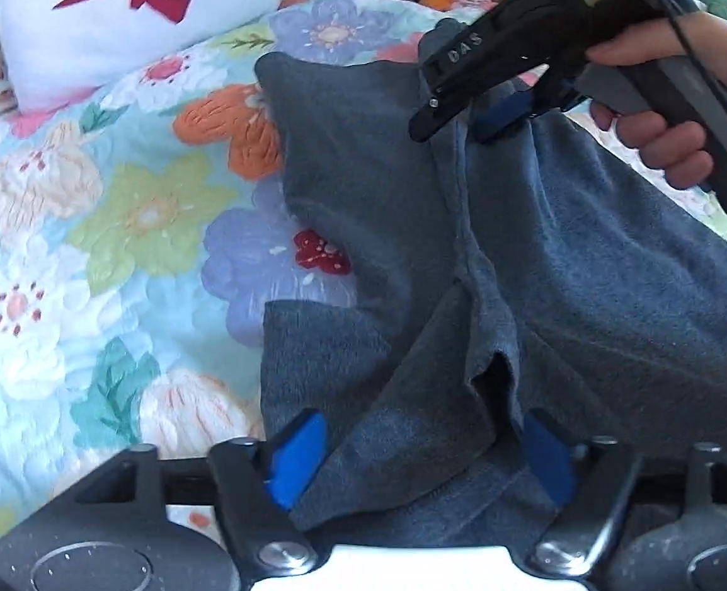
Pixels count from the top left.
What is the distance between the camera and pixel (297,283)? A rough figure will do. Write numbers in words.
Twenty-five centimetres.
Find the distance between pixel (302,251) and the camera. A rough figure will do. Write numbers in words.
Twenty-seven centimetres.
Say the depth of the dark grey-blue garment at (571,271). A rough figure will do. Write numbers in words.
Twenty-four centimetres.
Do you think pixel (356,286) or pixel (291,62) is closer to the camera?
Pixel (356,286).
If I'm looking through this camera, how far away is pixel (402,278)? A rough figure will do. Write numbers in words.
Twenty-three centimetres.
